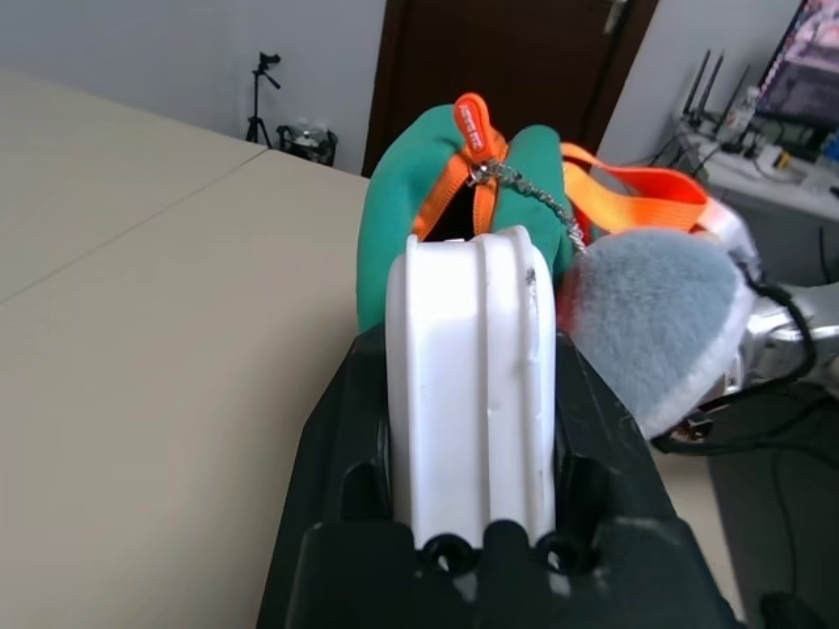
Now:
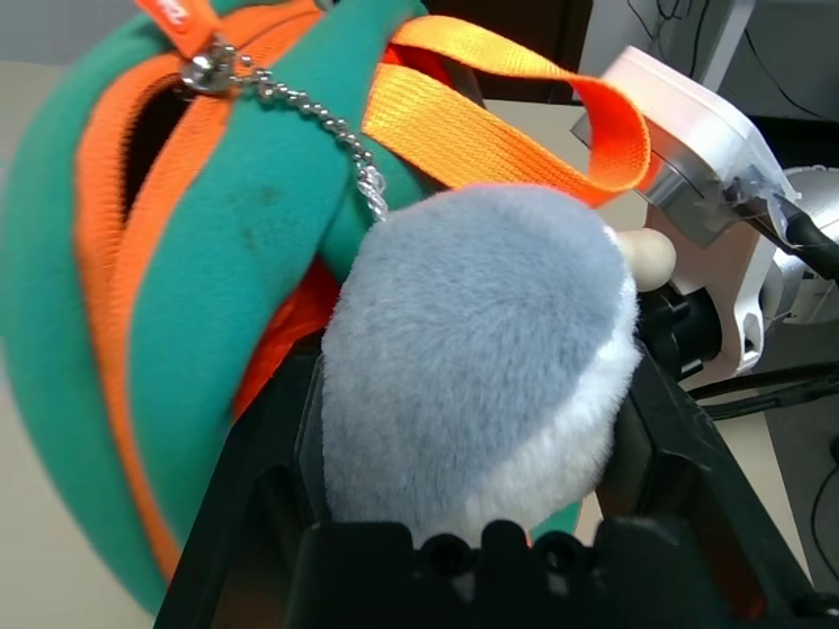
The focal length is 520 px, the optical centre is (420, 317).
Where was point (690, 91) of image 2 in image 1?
[711, 218]
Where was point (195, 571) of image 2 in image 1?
on the gripper
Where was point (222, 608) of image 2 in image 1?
on the gripper
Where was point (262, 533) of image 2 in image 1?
on the gripper
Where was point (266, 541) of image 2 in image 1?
on the gripper
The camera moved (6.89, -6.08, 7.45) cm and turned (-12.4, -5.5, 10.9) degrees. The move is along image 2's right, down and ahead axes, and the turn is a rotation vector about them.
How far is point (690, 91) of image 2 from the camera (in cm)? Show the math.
Same point in image 1: (711, 218)
Lens distortion: small
With the camera's turn undone = (711, 218) rotated by (12.4, 5.5, -10.9) degrees = (769, 16)
Parallax in x = 769 − 690 = 79 px
Pixels from centre = 769 − 420 = 349 px
Depth = (focal length × move right − pixels from centre × move ahead) / parallax = (520 × 6.89 − 349 × 7.45) / 79 = (3582.8 − 2600.05) / 79 = 982.75 / 79 = 12.4 cm
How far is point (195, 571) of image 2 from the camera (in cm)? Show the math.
Same point in image 1: it moves with the camera, so can't triangulate
Estimated depth ≈ 6.4 cm
